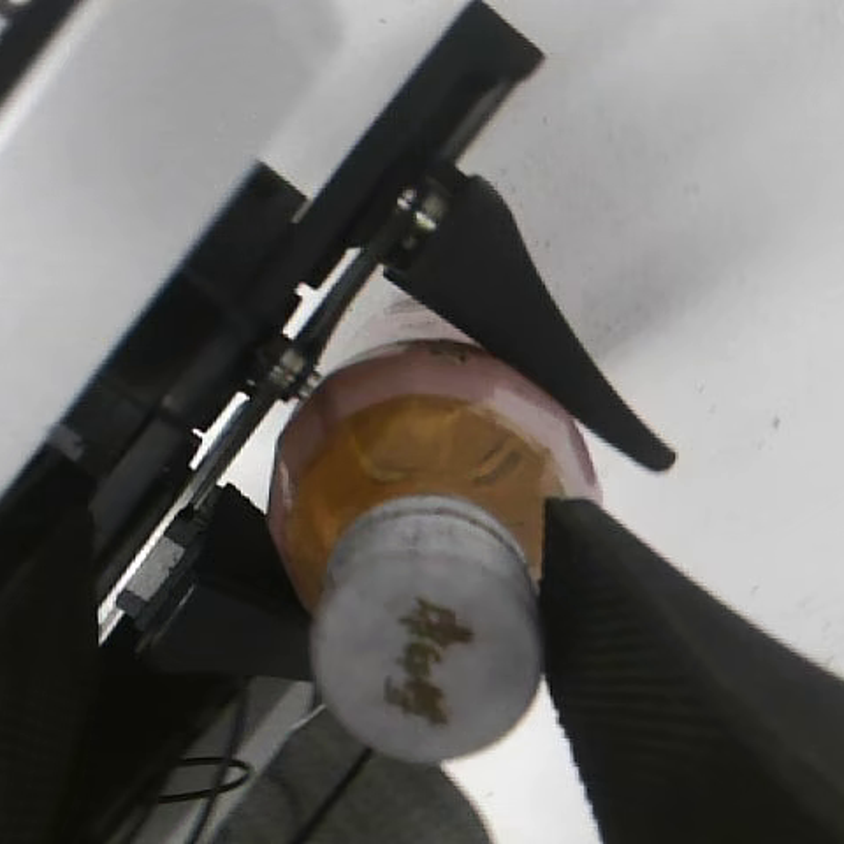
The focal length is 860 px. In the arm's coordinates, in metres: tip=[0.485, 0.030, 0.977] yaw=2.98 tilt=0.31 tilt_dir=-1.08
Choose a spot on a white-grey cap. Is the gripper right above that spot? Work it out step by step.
White-grey cap: at (426, 640)
Going straight down, the gripper lands at: (323, 570)
Error right in the picture ≈ 0.016 m
Error up in the picture ≈ -0.003 m
Picture right, in the arm's axes = (cos(yaw), sin(yaw)) = (cos(2.98), sin(2.98)) = (-0.987, 0.161)
Picture up, in the arm's axes = (-sin(yaw), cos(yaw)) = (-0.161, -0.987)
Move = error right × picture right + error up × picture up = 0.016 × (-0.987, 0.161) + (-0.003) × (-0.161, -0.987) = (-0.015, 0.006) m
New position = tip + move = (0.485, 0.030) + (-0.015, 0.006) = (0.470, 0.036) m
Length of the move = √((-0.015)² + 0.006²) = 0.016 m
Lined up (within 0.02 m)? 0.016 < 0.02, so yes
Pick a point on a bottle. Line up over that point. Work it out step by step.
Bottle: at (422, 461)
Going straight down, the gripper lands at: (323, 570)
Error right in the picture ≈ 0.013 m
Error up in the picture ≈ 0.010 m
Picture right, in the arm's axes = (cos(yaw), sin(yaw)) = (cos(2.98), sin(2.98)) = (-0.987, 0.161)
Picture up, in the arm's axes = (-sin(yaw), cos(yaw)) = (-0.161, -0.987)
Move = error right × picture right + error up × picture up = 0.013 × (-0.987, 0.161) + 0.010 × (-0.161, -0.987) = (-0.014, -0.008) m
New position = tip + move = (0.485, 0.030) + (-0.014, -0.008) = (0.471, 0.022) m
Length of the move = √((-0.014)² + (-0.008)²) = 0.016 m
Lined up already (within 0.02 m)? 0.016 < 0.02, so yes
